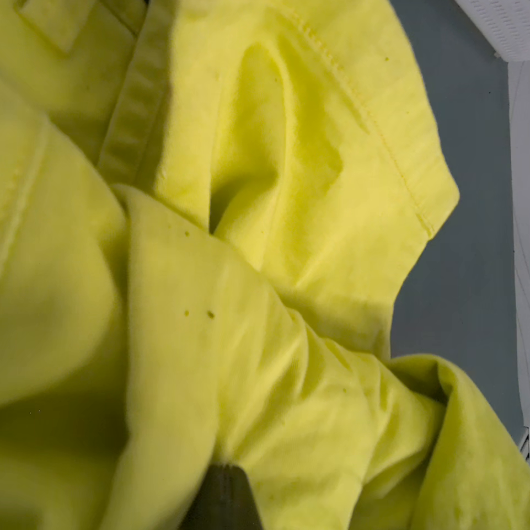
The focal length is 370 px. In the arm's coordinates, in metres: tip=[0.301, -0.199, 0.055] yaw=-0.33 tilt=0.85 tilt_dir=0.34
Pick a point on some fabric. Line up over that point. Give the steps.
Fabric: at (248, 402)
Spot straight below the gripper: (160, 453)
Offset right in the image ≈ 0.010 m
Offset up in the image ≈ 0.019 m
Image right, in the arm's axes = (cos(yaw), sin(yaw)) = (cos(-0.33), sin(-0.33)) = (0.946, -0.324)
Image up, in the arm's axes = (-sin(yaw), cos(yaw)) = (0.324, 0.946)
Move = offset right × image right + offset up × image up = 0.010 × (0.946, -0.324) + 0.019 × (0.324, 0.946) = (0.016, 0.015) m
Target = tip + move = (0.301, -0.199) + (0.016, 0.015) = (0.317, -0.184) m
Length of the move = √(0.016² + 0.015²) = 0.022 m
Lined up already (within 0.02 m)? 0.022 ≥ 0.02, so no
